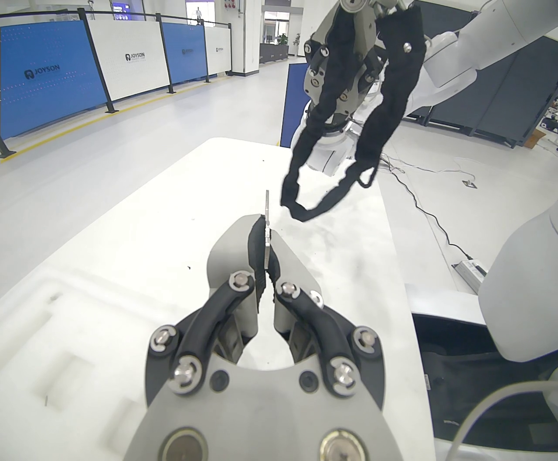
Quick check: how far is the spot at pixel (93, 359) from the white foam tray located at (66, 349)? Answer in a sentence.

I get 0.036 meters.

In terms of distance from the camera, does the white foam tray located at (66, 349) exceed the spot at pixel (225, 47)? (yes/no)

No

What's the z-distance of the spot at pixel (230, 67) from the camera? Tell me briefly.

About 4.878 meters from the camera.

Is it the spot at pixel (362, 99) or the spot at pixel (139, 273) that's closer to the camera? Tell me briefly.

Should be the spot at pixel (362, 99).

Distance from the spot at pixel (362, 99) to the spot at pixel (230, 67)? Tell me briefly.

6.116 meters

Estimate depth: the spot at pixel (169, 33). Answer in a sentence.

It's 3.199 meters away.

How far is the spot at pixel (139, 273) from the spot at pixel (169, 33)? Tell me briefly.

4.631 meters or so.

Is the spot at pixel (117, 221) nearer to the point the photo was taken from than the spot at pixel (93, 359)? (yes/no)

No

